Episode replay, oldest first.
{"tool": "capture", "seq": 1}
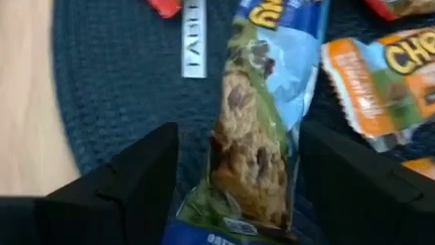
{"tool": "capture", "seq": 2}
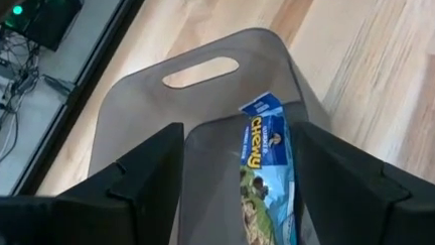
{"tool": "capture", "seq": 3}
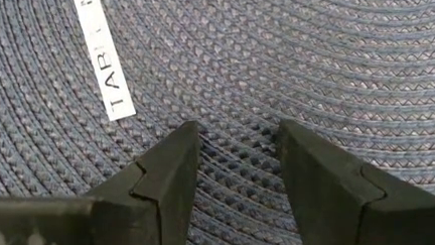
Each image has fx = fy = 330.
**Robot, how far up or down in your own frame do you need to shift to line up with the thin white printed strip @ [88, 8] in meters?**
The vertical component of the thin white printed strip @ [88, 8]'s offset from the gripper axis, in the wrist image, is 0.04m up.

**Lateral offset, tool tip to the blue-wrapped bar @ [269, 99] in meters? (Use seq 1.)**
The side offset from the fingertips to the blue-wrapped bar @ [269, 99] works out to 0.01m right.

